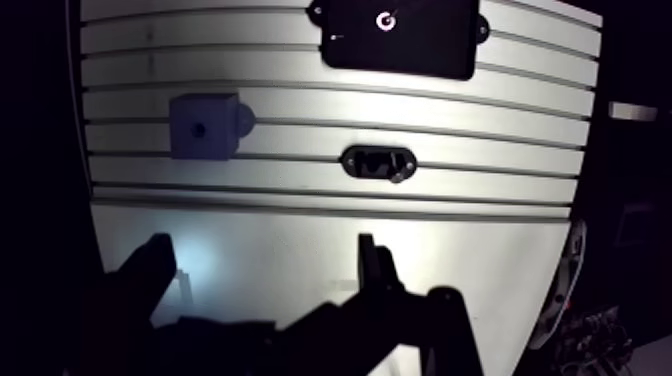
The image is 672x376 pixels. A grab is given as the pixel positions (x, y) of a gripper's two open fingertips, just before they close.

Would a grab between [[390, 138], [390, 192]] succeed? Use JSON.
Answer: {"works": true}

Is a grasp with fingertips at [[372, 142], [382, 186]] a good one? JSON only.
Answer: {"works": true}

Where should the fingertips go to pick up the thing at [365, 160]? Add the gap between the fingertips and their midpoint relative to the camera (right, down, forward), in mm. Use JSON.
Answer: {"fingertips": [[379, 184], [382, 144]], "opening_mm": 57, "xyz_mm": [66, -46, 517]}

